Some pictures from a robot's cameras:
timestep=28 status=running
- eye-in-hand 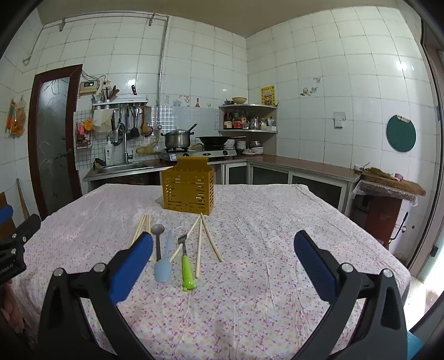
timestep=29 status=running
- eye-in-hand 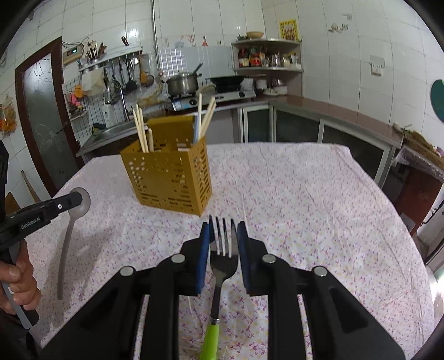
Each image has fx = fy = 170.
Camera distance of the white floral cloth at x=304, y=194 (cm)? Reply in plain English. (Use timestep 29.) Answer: Somewhere near 33.0 centimetres.
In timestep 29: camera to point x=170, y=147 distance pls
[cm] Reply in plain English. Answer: About 33.4 centimetres.
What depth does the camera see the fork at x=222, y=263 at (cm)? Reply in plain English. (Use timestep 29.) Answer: Somewhere near 11.3 centimetres.
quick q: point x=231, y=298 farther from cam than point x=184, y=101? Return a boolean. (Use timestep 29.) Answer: False
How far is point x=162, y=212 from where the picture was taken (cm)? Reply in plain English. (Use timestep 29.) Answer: Estimated at 32.1 centimetres.
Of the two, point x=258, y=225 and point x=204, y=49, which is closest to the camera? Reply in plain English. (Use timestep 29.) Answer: Point x=258, y=225, by the look of it.
